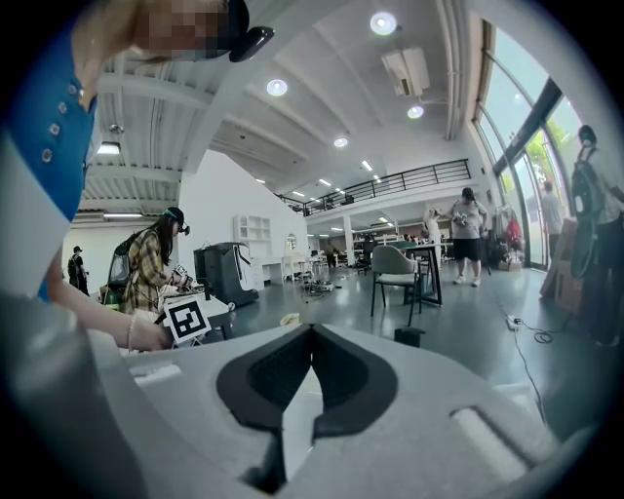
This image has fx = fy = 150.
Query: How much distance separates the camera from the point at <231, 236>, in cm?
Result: 319.9cm, roughly.
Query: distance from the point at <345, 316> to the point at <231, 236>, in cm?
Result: Around 301.7cm.
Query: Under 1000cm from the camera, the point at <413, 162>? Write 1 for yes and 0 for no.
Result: 1
